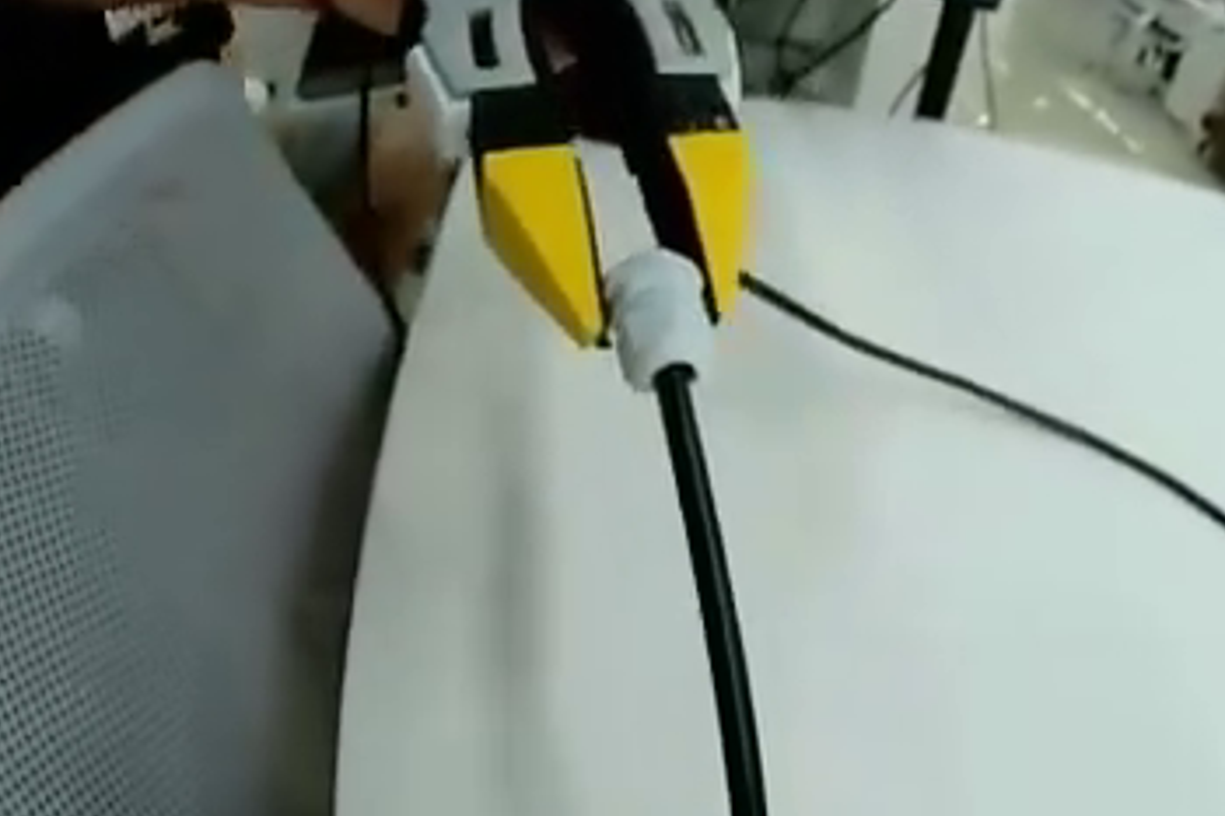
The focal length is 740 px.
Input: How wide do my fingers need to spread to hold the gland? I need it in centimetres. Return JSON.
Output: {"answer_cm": 1.9}
